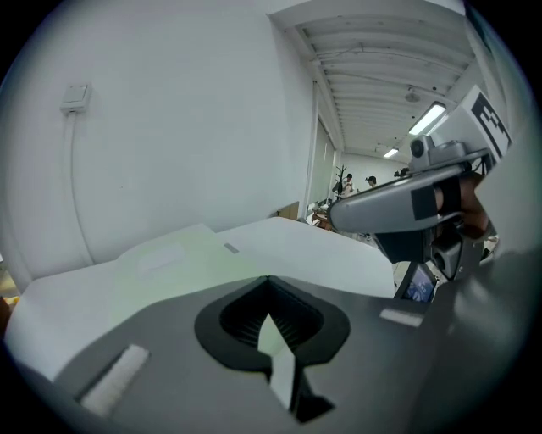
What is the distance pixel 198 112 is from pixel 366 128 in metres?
4.246

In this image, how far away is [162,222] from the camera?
0.385m

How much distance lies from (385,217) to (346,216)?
28 mm

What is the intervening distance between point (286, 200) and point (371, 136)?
4.244 metres

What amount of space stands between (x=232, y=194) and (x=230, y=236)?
0.790 ft

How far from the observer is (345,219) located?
8.6 centimetres

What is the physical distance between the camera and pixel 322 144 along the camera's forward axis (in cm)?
273.2

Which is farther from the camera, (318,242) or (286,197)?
(286,197)

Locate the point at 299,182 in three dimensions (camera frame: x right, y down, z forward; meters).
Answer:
(0.355, -0.375, 1.433)

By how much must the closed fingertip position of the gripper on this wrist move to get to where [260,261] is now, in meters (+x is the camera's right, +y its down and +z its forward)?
(-0.033, 0.083, 0.249)

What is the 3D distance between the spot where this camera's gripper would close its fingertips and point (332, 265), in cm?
31.5

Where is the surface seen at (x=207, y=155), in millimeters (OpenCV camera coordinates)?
(-259, -249, 475)

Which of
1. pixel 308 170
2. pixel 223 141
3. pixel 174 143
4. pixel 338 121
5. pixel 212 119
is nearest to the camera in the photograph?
pixel 174 143

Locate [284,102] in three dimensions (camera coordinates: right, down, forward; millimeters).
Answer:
(125, -919, 842)

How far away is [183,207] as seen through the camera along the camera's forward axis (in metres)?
0.443

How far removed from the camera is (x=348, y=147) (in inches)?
166.55

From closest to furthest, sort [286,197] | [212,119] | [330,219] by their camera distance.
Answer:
[330,219], [212,119], [286,197]

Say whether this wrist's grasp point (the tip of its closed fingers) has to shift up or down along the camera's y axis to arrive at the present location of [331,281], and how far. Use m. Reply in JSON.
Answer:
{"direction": "down", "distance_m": 0.118}

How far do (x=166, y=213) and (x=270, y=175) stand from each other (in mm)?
700

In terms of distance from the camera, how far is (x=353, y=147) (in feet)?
13.586

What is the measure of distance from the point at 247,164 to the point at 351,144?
5463 millimetres

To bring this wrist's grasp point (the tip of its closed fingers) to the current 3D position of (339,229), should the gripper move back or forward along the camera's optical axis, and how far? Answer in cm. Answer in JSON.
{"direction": "back", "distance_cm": 1.8}

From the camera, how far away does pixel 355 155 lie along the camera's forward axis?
413.7 cm

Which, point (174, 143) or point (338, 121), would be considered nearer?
point (174, 143)

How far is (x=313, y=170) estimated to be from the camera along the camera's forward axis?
2433mm

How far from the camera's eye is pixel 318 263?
1.176 ft

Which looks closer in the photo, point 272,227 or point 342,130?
point 272,227
